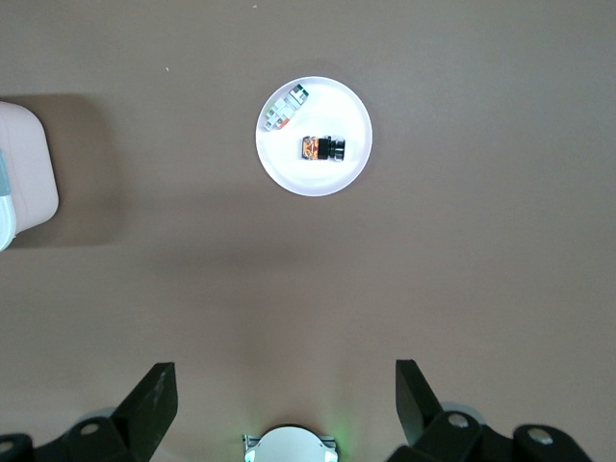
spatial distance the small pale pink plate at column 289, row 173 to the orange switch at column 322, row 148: 73 millimeters
